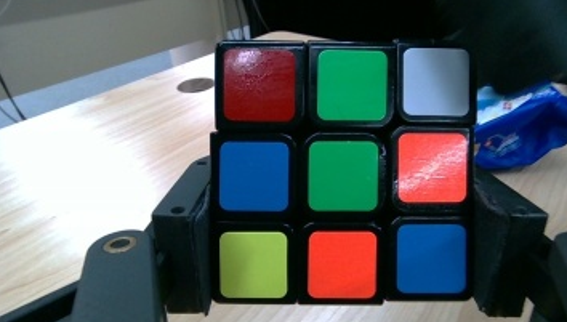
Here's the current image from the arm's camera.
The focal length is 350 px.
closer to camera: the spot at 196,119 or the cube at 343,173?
the cube at 343,173

